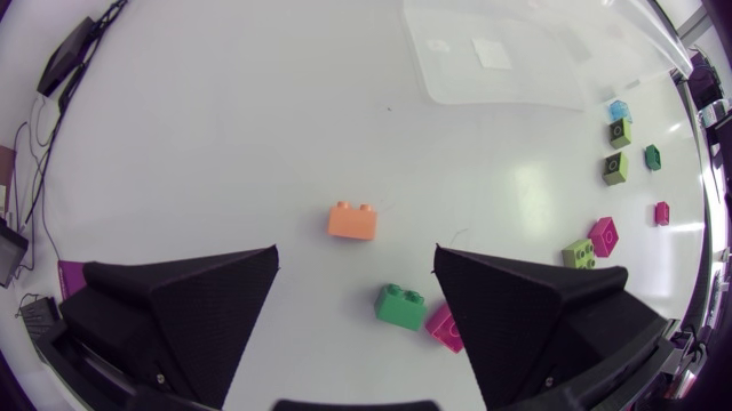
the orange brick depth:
7 in
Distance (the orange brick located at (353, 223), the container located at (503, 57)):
10 in
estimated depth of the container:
9 in
